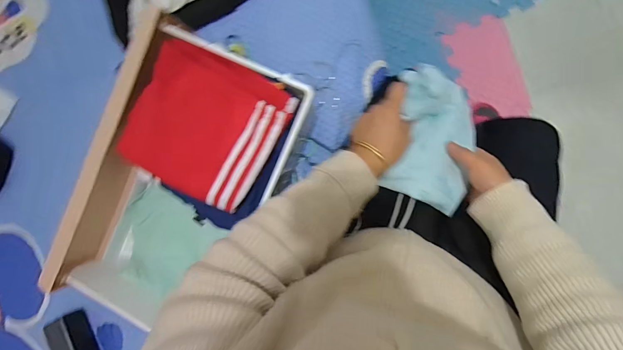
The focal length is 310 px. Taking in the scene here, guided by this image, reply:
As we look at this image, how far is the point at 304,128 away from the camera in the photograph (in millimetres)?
554

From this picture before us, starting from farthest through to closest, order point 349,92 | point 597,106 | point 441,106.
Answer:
point 597,106, point 349,92, point 441,106

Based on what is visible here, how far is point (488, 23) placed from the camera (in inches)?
35.65

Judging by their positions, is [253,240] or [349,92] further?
[349,92]

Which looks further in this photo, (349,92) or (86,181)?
(349,92)

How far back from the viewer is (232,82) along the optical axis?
0.460 metres

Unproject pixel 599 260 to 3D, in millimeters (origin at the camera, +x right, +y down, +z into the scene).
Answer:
(862, 256, 935)

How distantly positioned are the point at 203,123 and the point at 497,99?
855mm

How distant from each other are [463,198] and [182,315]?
397 mm

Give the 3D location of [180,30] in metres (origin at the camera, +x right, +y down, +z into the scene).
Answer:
(-0.198, -0.218, 0.471)

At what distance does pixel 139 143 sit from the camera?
46.3 centimetres

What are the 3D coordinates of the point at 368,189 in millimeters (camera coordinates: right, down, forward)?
(69, 17, 374)

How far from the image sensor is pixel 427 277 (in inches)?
14.20

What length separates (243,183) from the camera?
43.3 centimetres

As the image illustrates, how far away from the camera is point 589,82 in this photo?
2.930 feet

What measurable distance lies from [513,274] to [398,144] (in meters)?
0.202

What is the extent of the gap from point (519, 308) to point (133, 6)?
0.752 m

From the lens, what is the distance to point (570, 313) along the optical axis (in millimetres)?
304

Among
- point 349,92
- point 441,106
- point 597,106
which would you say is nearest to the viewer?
point 441,106

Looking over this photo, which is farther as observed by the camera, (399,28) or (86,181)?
(399,28)

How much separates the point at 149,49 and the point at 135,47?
24 millimetres

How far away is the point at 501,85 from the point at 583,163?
34.6cm

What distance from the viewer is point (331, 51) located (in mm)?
551
